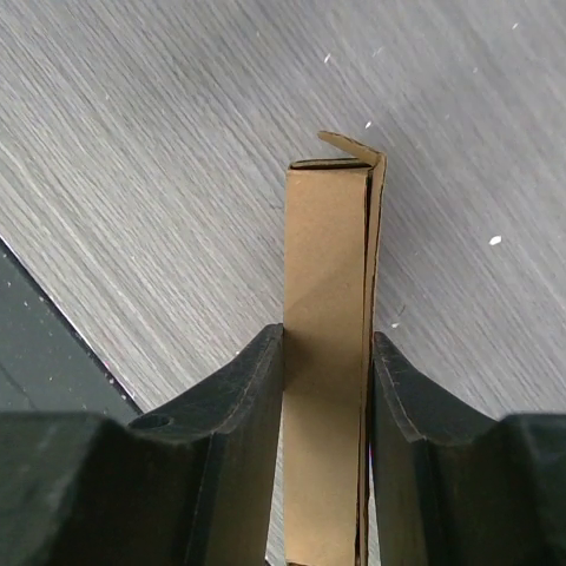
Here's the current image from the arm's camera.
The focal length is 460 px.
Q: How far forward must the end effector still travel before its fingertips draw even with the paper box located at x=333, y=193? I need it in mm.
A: 18
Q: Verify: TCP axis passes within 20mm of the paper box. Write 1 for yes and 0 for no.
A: 0
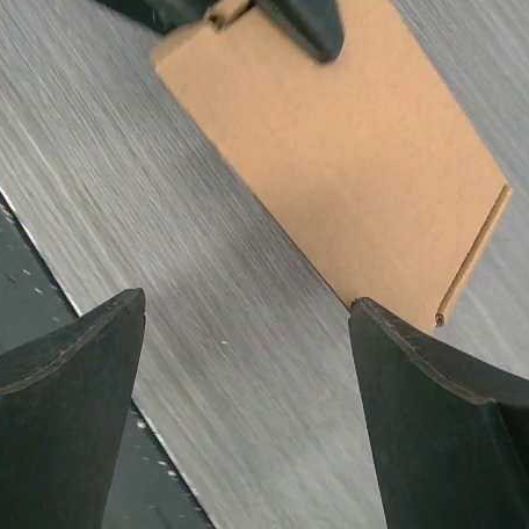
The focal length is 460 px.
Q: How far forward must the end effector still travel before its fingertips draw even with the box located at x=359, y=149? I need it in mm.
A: 42
